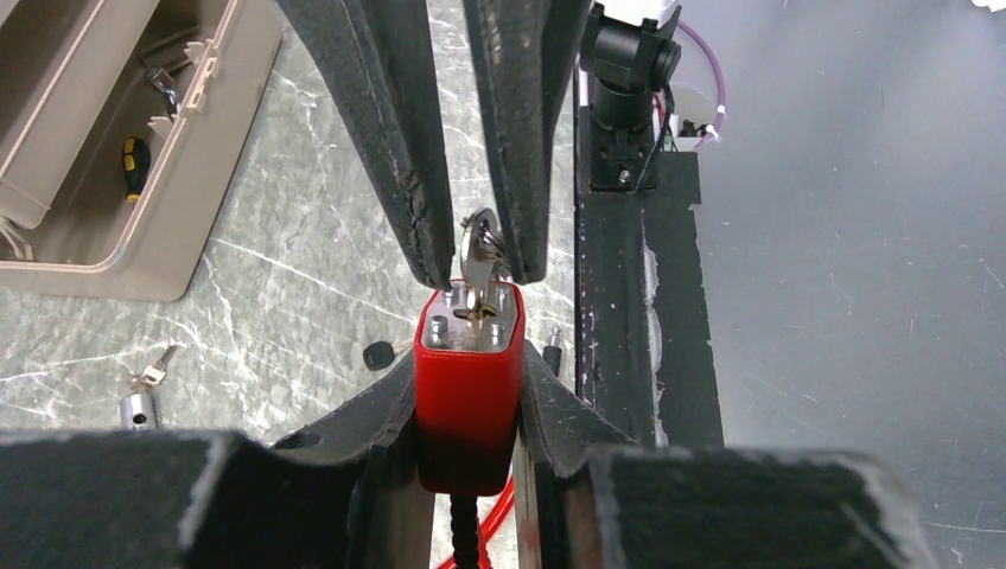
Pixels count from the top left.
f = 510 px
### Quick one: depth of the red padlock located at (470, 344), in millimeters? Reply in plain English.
In camera coordinates, the red padlock located at (470, 344) has a depth of 86 mm.

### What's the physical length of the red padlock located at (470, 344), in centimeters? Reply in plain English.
In the real world, the longest dimension of the red padlock located at (470, 344) is about 3.7 cm.

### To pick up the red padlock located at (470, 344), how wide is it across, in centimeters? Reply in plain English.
The physical width of the red padlock located at (470, 344) comes out to 1.8 cm.

